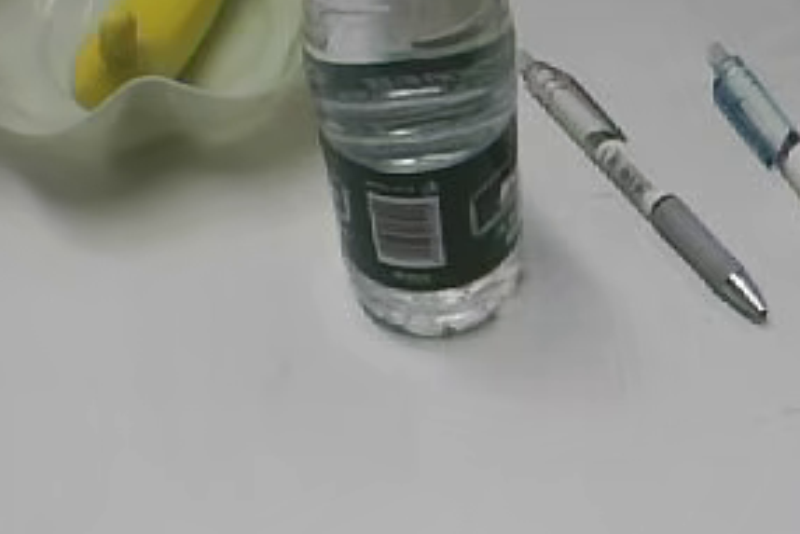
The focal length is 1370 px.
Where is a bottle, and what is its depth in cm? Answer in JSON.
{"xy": [406, 4], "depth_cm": 34.7}
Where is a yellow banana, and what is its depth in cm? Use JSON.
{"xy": [149, 32], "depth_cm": 48.5}
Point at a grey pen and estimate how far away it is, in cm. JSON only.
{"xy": [742, 99], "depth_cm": 48.3}
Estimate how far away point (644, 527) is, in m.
0.396
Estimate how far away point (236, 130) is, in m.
0.484
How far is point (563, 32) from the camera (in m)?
0.524
